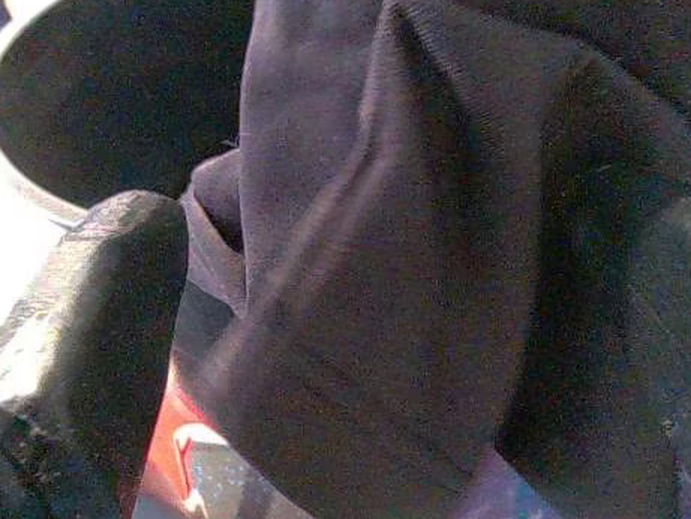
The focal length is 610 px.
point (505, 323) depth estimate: 10 centimeters.
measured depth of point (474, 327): 10 centimeters.
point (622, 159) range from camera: 10 centimeters.
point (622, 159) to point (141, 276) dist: 7 centimeters.
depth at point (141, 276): 7 centimeters.
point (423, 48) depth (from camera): 8 centimeters.
